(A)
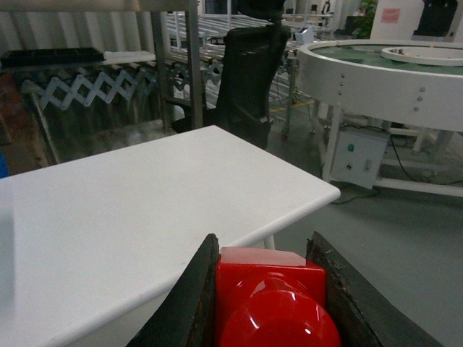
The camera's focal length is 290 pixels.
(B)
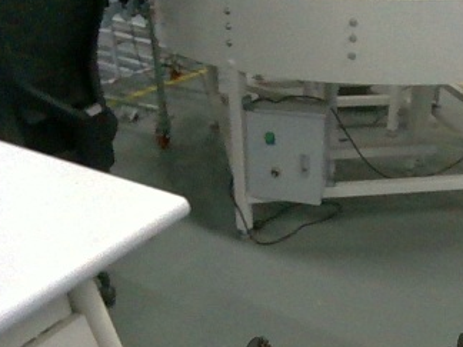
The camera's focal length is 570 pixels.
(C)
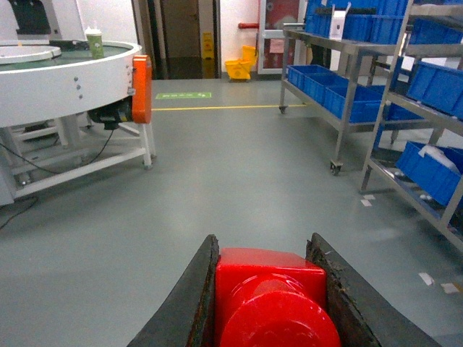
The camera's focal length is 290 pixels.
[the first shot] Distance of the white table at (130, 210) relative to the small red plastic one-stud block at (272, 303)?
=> 53.7 centimeters
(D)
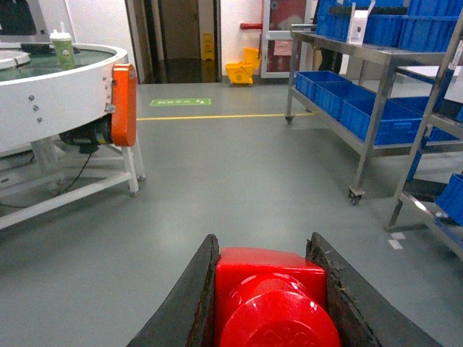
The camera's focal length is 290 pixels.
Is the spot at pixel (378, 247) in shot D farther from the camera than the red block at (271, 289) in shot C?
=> Yes
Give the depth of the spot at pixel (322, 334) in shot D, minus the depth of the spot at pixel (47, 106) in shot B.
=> -149.7 centimeters
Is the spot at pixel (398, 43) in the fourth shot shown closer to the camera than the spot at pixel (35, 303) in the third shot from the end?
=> No
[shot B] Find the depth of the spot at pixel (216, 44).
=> 178.5 centimeters
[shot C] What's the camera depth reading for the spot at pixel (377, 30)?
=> 200.3 centimeters
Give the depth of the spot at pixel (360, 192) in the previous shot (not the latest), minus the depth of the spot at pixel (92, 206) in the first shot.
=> 141.4 centimeters
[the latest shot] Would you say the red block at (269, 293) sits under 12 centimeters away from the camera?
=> Yes
